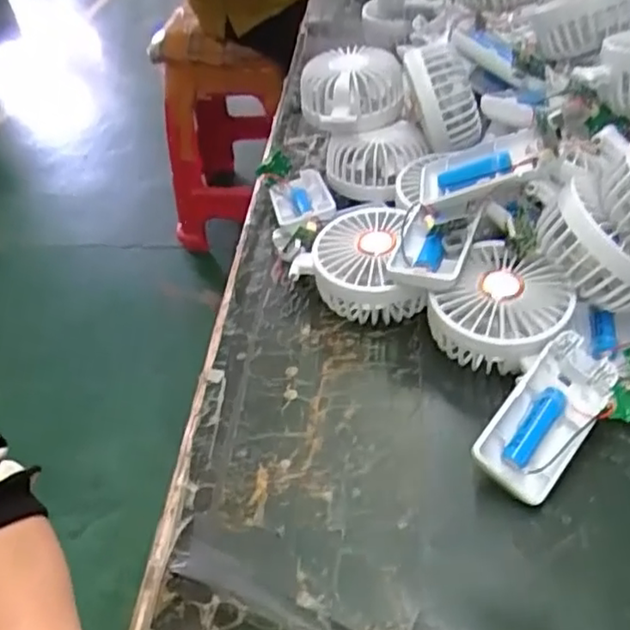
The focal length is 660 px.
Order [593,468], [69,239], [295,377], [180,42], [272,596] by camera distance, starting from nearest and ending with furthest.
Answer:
[272,596] → [593,468] → [295,377] → [180,42] → [69,239]

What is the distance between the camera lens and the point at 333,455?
1.261ft

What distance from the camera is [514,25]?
0.587m

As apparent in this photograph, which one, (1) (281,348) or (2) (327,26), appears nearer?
(1) (281,348)

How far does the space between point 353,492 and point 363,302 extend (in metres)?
0.126

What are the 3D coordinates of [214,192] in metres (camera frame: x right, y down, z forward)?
(-0.244, -0.299, 1.600)

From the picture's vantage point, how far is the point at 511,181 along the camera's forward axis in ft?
1.360

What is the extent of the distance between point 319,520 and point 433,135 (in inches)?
12.63

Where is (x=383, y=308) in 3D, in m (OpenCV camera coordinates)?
(0.046, -0.005, 0.443)

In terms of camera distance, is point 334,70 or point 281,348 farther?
point 334,70

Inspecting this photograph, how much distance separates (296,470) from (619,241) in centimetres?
22.8

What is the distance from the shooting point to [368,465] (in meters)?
0.375

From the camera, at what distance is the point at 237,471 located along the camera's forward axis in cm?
38.4

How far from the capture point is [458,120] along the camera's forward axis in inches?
20.27

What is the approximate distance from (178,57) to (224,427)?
1368mm

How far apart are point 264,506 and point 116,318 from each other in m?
1.544

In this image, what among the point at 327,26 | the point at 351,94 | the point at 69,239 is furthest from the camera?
the point at 69,239

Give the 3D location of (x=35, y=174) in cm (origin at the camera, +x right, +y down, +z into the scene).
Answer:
(-103.6, -52.0, 244.3)

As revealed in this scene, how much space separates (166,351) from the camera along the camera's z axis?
1645 mm

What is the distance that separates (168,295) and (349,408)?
139.6 centimetres

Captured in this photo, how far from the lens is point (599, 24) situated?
0.496 m

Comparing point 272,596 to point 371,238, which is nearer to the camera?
point 272,596

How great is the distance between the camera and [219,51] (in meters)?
1.361
